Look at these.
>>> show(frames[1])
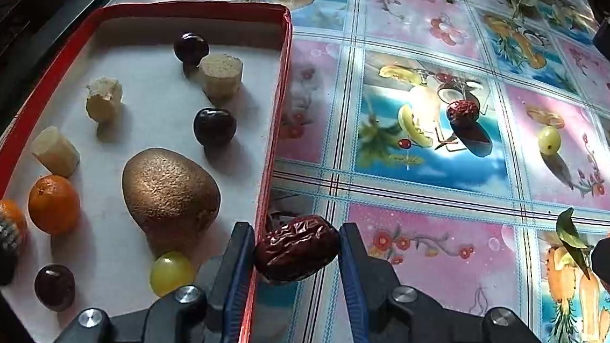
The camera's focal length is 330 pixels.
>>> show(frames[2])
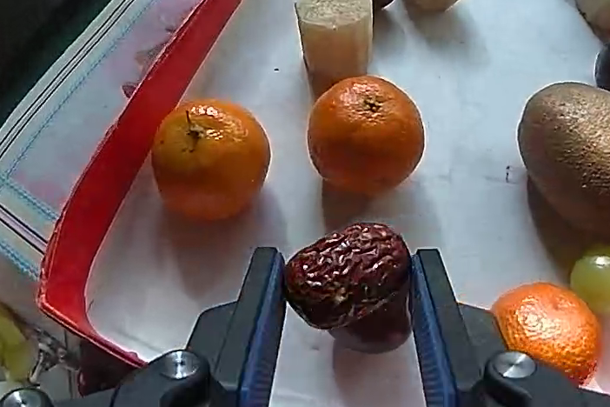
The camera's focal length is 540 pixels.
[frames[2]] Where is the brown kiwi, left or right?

right

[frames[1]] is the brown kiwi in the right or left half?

left

